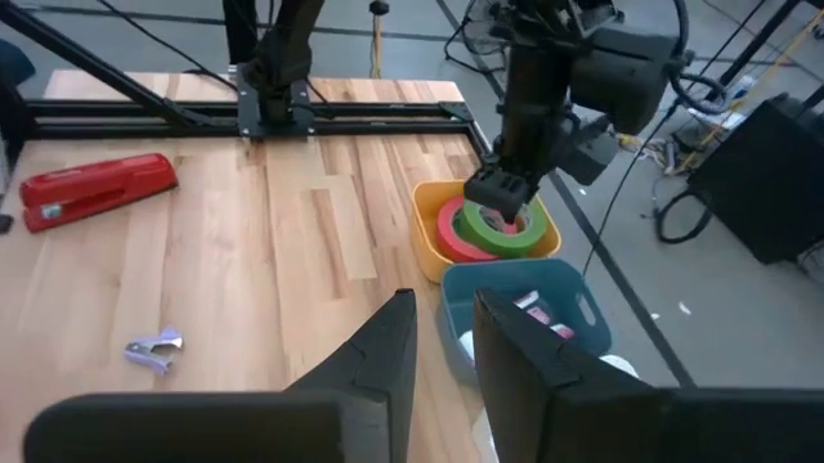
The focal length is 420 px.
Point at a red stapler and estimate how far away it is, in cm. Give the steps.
Position in the image: (67, 194)
Edge pixels: (89, 165), (103, 209)
Size in pixels = √((103 − 89)² + (209 − 165)²) = 46 px
Real size ≈ 6.0 cm
Distance from the camera = focal length × real size ÷ size in pixels = 420 × 6.0 ÷ 46 = 54.8 cm
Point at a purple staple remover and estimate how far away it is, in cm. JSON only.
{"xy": [138, 353], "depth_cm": 45.5}
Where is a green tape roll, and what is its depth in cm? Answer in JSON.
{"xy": [510, 246], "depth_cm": 56.7}
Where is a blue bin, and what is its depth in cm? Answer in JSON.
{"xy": [516, 277], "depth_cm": 57.7}
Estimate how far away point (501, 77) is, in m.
2.778
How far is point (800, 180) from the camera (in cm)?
188.5
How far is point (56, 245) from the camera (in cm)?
52.3
